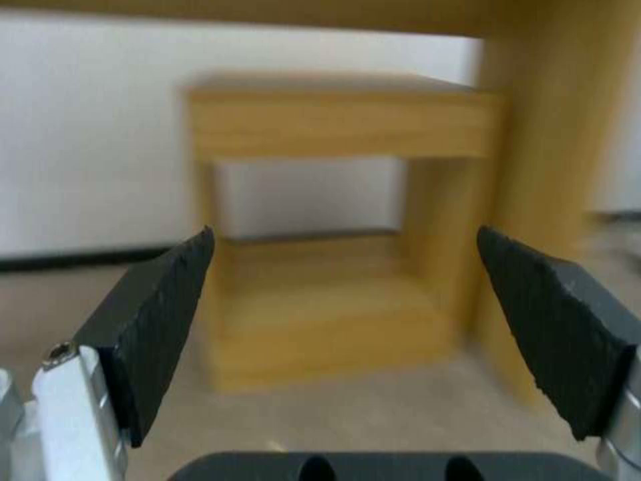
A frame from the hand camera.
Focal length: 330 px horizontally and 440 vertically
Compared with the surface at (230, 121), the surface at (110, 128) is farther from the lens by 455 mm.
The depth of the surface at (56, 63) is 918 mm.
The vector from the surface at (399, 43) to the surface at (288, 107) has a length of 689 mm.
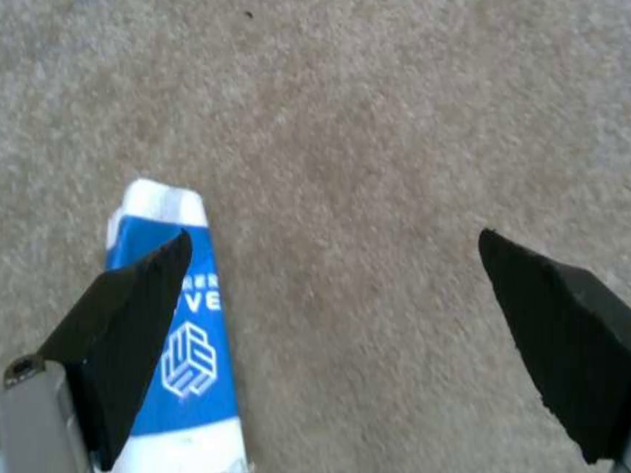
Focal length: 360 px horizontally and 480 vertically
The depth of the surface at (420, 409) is 316 mm.
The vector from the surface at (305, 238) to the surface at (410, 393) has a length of 143 mm.
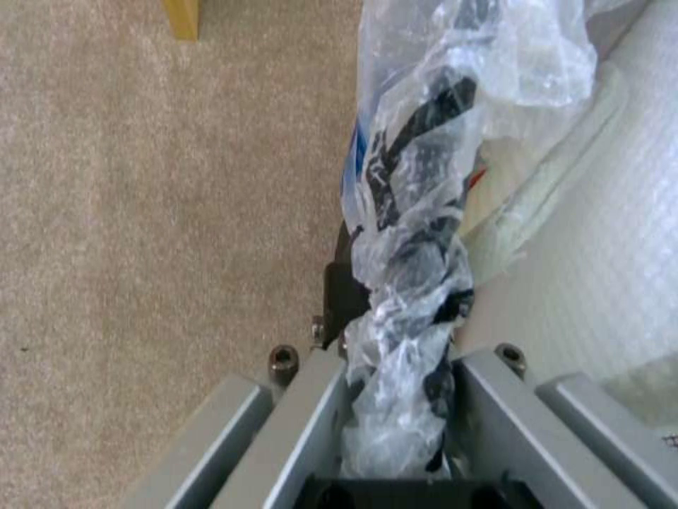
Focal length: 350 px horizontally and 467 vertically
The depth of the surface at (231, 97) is 408 mm.
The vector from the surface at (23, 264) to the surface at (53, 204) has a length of 55 mm.
